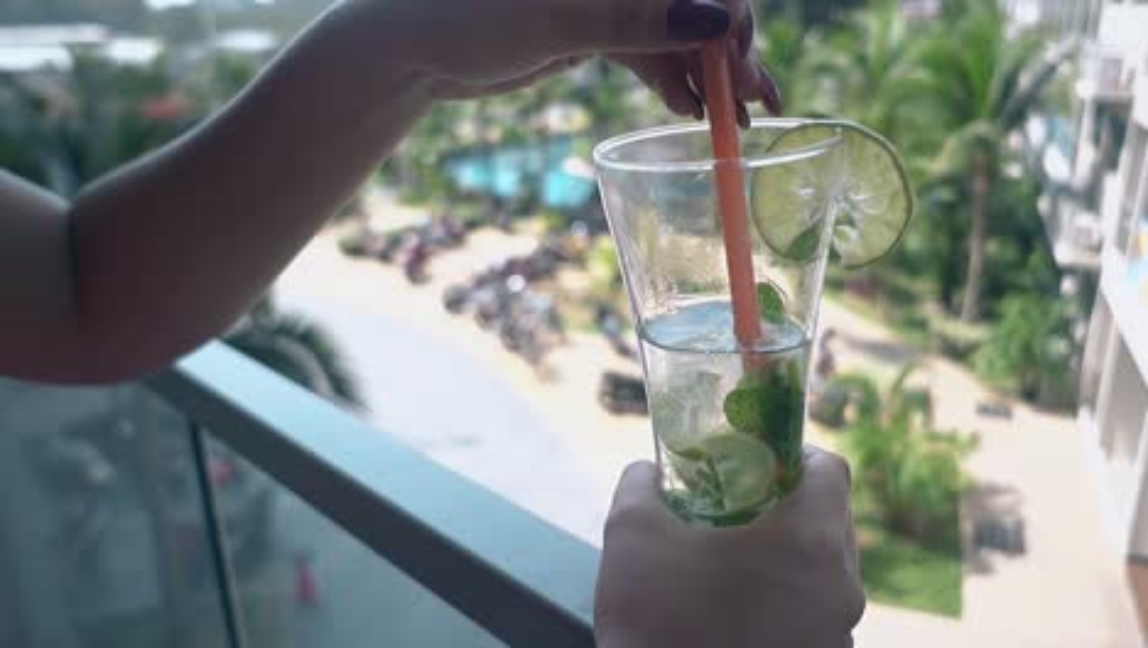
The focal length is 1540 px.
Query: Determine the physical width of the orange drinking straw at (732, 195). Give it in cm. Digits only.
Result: 0.8
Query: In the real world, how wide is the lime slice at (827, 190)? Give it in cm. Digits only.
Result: 5.5
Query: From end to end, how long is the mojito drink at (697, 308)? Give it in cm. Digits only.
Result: 14.0
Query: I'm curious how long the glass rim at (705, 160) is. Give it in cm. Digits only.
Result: 8.5
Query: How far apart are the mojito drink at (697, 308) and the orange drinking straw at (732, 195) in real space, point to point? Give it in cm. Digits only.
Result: 5.5
